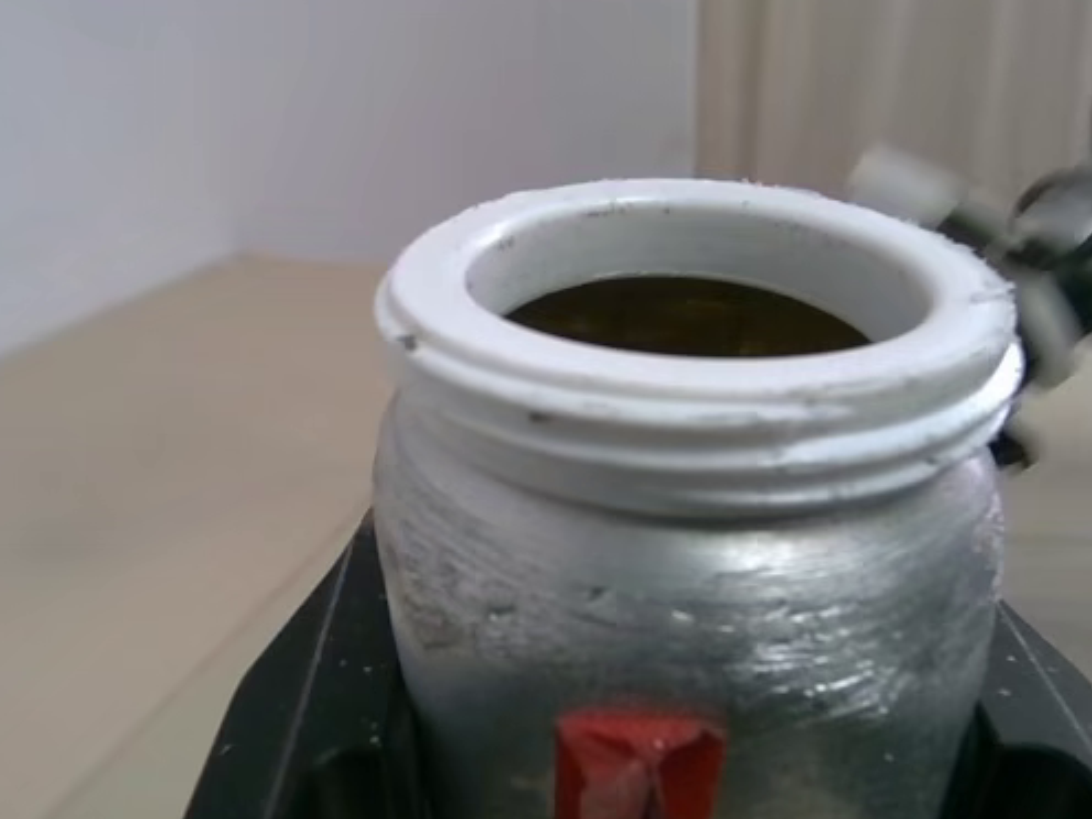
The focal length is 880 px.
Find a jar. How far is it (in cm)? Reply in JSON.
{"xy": [749, 540], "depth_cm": 5.2}
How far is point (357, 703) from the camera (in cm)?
6.1
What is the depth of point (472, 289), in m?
0.062
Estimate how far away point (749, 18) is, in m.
0.979
